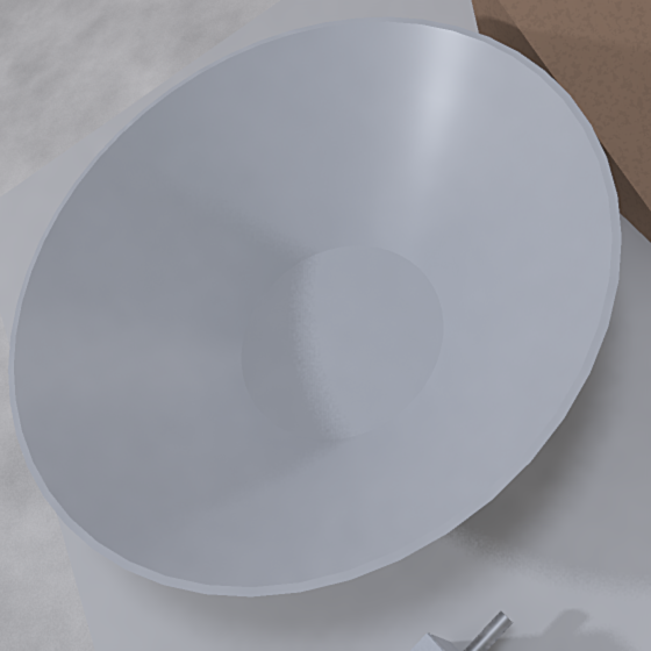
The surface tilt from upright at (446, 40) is 40°.
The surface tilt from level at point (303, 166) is 44°.
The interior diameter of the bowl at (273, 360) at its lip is 23.2 cm.
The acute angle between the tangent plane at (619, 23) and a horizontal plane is 27°.
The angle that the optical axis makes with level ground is 56°.
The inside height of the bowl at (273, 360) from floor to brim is 7.0 cm.
